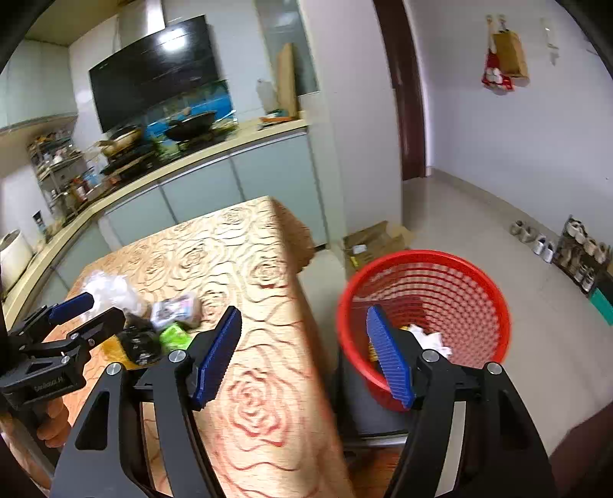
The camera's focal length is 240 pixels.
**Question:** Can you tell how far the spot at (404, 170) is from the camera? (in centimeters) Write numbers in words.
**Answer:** Two hundred two centimetres.

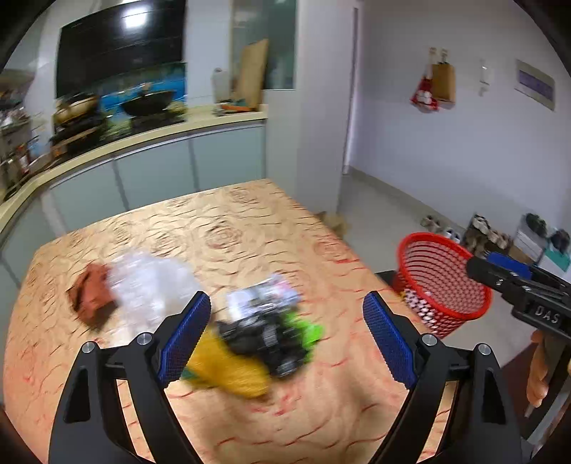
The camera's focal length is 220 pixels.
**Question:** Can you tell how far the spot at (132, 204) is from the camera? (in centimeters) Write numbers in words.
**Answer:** Eighty-two centimetres.

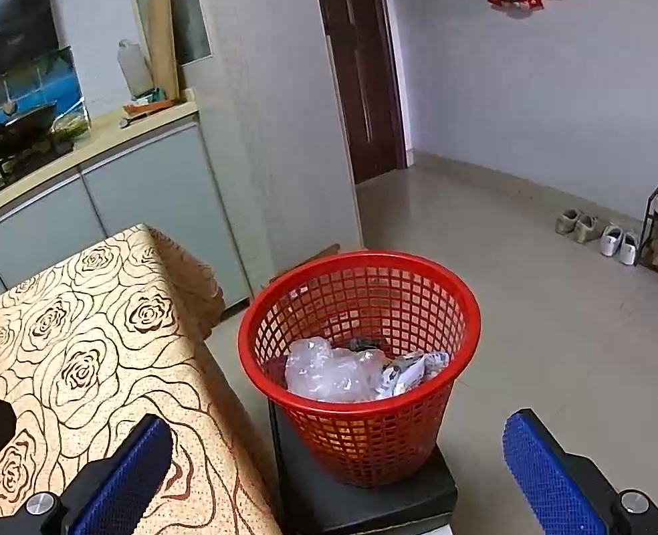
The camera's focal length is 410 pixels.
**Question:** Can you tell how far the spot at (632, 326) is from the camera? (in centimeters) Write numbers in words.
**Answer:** One hundred eight centimetres.

